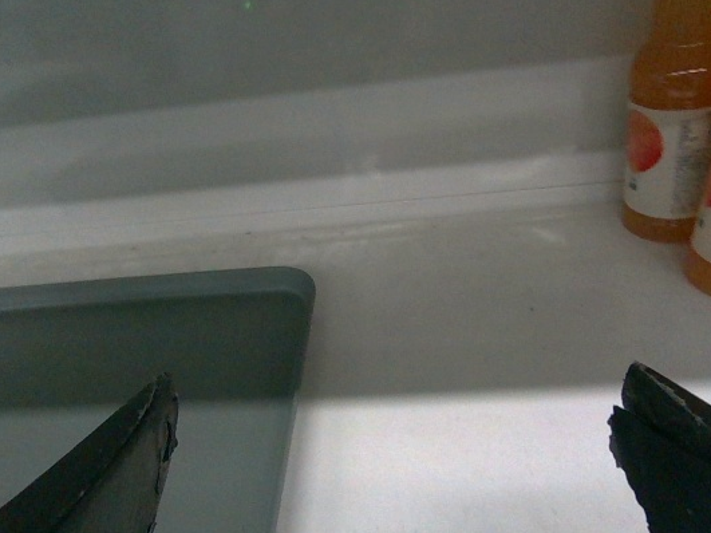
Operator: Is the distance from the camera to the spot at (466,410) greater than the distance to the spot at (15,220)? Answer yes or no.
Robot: No.
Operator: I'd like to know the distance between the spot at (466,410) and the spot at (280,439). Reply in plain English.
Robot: Measured point to point, the spot at (466,410) and the spot at (280,439) are 10.2 centimeters apart.
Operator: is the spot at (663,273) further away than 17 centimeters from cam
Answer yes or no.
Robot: Yes.
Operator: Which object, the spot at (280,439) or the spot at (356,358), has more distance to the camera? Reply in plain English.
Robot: Comparing the spot at (280,439) with the spot at (356,358), the object at greater depth is the spot at (356,358).
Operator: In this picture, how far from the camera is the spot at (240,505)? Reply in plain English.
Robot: Seen from the camera, the spot at (240,505) lies at a depth of 25.5 centimeters.
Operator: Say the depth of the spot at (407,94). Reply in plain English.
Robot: The spot at (407,94) is at a depth of 42.4 centimeters.
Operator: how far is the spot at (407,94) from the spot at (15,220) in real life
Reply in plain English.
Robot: The distance from the spot at (15,220) to the spot at (407,94) is 38.5 centimeters.
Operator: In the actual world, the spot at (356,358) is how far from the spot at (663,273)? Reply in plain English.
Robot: The estimated distance from the spot at (663,273) to the spot at (356,358) is 22.0 centimeters.
